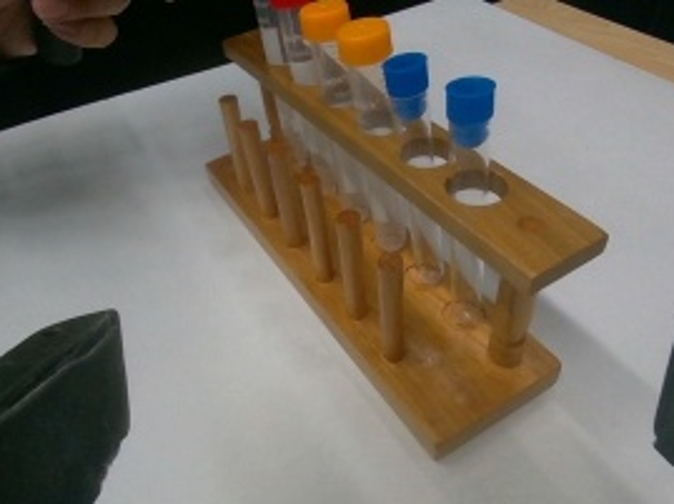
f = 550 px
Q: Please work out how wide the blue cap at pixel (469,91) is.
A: 1.4cm
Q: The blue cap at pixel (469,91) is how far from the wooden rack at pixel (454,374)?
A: 11.2cm
